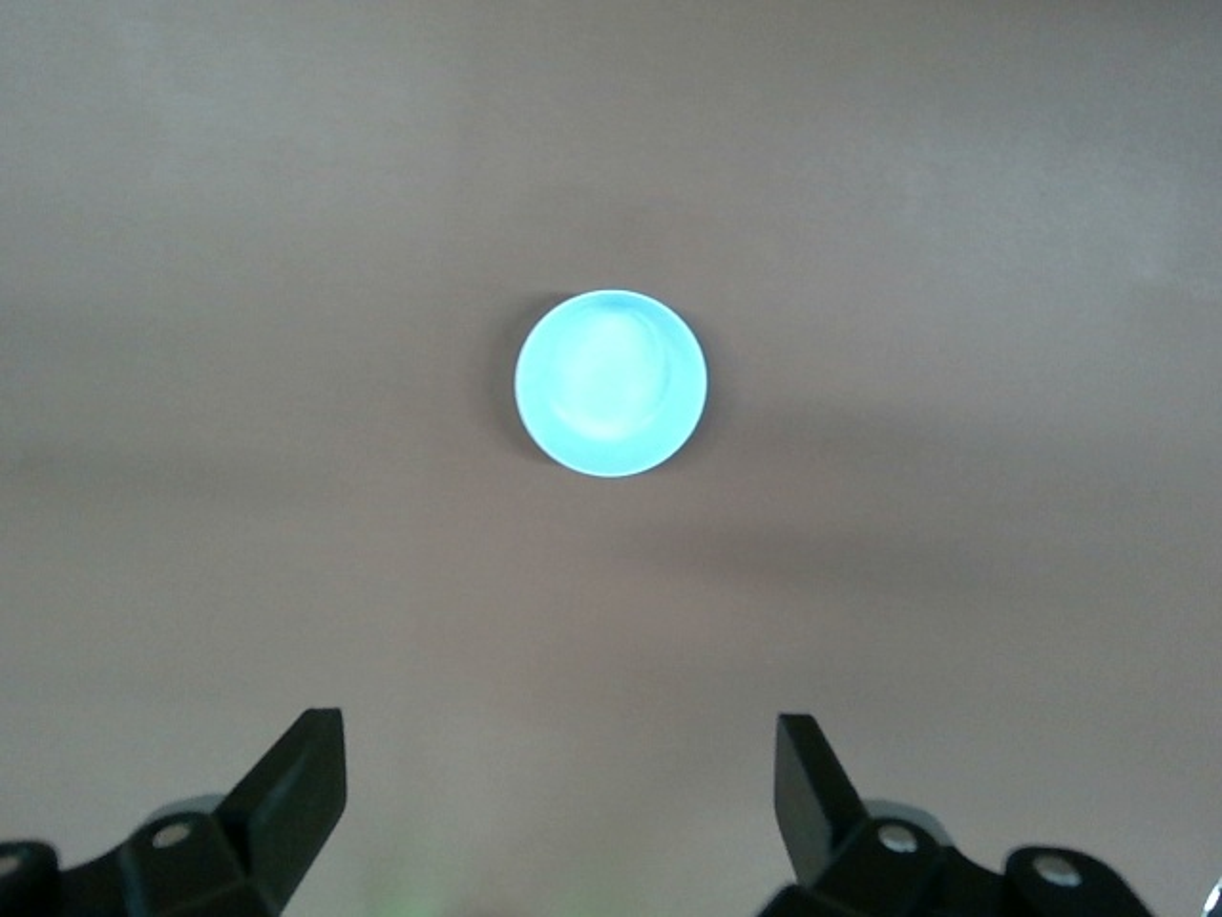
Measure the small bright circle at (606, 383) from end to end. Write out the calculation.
Actual size ≈ 12.4 cm
Edge pixels: (514, 383), (707, 383)
Apparent size = 707 - 514 = 193 px
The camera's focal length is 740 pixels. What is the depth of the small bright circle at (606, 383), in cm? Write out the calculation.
Distance from the camera = focal length * actual size / apparent size = 740 * 12.4 / 193 = 47.5 cm
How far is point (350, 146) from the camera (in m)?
0.46
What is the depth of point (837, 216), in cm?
48.5
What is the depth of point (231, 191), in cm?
45.8
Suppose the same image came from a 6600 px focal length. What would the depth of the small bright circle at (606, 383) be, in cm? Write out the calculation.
Distance from the camera = focal length * actual size / apparent size = 6600 * 12.4 / 193 = 424.0 cm
